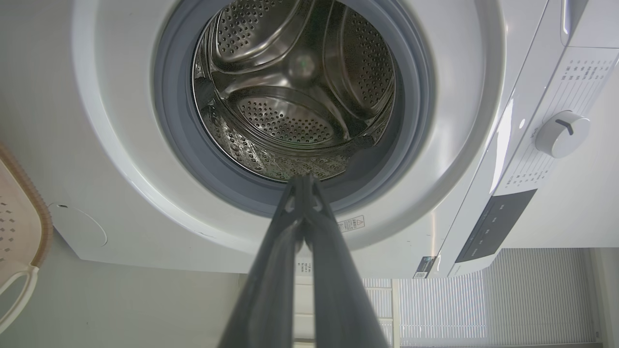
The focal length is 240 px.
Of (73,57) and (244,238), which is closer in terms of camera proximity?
(73,57)

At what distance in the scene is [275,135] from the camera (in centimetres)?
73.9

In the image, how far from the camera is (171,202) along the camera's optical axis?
15.37 inches

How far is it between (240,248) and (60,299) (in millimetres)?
412

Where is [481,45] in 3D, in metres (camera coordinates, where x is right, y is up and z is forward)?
(0.183, 0.129, 0.245)

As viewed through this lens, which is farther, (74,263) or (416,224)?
(74,263)

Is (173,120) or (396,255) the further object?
(396,255)

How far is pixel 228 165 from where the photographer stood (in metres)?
0.414

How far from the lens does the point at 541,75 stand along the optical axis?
250 mm

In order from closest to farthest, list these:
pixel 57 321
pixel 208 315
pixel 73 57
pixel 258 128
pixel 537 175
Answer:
pixel 73 57 → pixel 537 175 → pixel 57 321 → pixel 258 128 → pixel 208 315

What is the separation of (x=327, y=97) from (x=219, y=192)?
419 mm

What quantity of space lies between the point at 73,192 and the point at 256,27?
507mm

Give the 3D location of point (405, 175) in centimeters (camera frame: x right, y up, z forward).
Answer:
(13.9, -1.1, 34.3)

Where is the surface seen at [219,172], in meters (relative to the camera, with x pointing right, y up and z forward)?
(-0.141, -0.007, 0.382)

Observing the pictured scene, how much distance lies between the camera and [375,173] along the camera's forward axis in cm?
34.8

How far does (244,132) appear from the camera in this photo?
0.725 m

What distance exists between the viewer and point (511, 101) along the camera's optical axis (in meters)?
0.265

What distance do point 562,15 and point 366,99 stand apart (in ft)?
1.455

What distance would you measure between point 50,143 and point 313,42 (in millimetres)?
536

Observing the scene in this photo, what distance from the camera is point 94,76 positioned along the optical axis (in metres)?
0.283

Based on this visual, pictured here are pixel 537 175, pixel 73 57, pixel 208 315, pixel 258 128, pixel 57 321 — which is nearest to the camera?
pixel 73 57

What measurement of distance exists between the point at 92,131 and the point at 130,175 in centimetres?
7.6

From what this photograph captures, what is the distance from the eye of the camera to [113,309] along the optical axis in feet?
1.948
